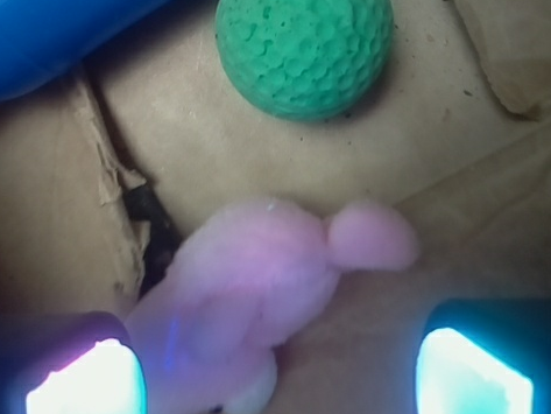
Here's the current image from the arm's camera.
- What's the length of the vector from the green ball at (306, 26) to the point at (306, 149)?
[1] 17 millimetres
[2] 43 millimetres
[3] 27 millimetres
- [2] 43 millimetres
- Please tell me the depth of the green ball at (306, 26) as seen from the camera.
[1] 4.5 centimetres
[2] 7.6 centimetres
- [2] 7.6 centimetres
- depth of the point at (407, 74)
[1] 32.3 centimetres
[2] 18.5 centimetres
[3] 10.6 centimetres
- [3] 10.6 centimetres
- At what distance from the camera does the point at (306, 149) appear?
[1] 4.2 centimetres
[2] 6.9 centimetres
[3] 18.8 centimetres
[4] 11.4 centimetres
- [4] 11.4 centimetres
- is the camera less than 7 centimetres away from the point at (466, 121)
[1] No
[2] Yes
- [1] No
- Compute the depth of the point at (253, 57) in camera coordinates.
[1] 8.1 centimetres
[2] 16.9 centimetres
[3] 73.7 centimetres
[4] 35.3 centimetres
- [1] 8.1 centimetres
